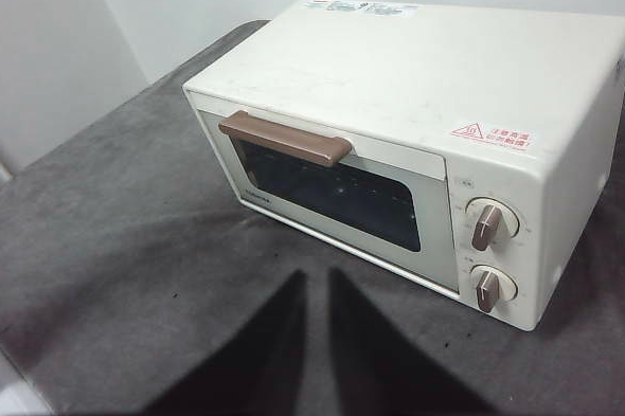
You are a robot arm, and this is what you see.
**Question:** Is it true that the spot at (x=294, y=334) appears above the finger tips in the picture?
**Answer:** no

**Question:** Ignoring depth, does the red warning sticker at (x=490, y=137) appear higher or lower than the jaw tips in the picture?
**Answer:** higher

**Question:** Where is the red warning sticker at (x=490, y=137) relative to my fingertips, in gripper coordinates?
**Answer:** right by 11.7 centimeters, down by 2.3 centimeters, forward by 20.2 centimeters

